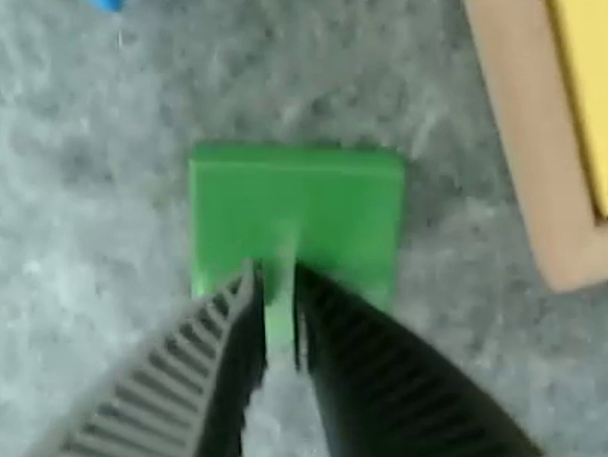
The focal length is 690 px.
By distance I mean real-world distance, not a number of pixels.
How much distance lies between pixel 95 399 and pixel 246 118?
1.99 inches

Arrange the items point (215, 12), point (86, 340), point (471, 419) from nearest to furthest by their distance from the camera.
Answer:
point (471, 419) < point (215, 12) < point (86, 340)

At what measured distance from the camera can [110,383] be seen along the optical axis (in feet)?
0.314

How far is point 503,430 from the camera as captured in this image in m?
0.085

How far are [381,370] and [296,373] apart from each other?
0.041 metres

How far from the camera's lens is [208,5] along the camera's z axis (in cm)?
10.9

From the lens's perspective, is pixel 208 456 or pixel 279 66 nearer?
pixel 208 456

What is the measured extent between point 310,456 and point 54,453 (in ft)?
0.232

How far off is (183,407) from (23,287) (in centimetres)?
5.5

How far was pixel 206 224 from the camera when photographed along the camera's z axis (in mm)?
117

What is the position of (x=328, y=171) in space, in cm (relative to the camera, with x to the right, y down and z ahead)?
(0.4, -0.9, 11.3)

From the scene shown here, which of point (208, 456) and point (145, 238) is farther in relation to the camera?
point (145, 238)

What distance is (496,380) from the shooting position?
13.7cm

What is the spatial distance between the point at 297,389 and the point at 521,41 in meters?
0.078

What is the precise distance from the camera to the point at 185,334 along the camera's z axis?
0.105 meters

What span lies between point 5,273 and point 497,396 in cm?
9.7

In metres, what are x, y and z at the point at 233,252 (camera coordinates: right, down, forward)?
(-0.012, 0.004, 0.120)

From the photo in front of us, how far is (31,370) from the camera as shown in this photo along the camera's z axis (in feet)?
0.454

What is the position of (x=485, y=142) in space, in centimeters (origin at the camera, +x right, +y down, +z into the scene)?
(3.1, -1.5, 11.7)

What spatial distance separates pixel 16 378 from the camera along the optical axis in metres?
0.139

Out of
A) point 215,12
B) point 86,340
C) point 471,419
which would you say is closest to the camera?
point 471,419

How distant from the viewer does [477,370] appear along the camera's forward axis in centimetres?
13.6

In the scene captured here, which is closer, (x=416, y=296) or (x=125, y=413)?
(x=125, y=413)
